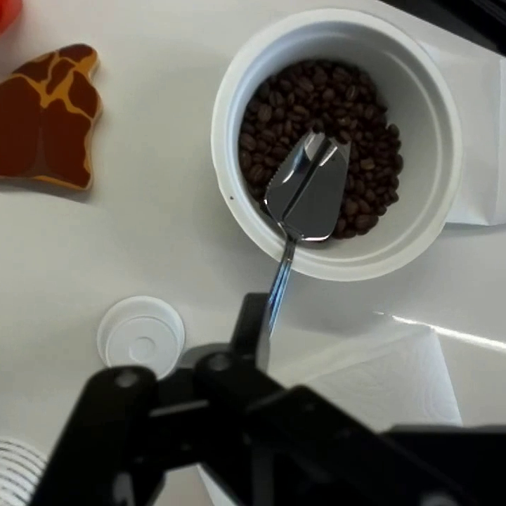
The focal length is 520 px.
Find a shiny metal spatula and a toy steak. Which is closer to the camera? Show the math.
Shiny metal spatula: at (315, 196), depth: about 31.1 cm
Toy steak: at (37, 120), depth: about 28.1 cm
Comparison: 28.1 < 31.1
Closer: toy steak
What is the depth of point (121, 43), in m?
0.304
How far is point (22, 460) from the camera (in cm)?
29.0
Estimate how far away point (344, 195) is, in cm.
33.3
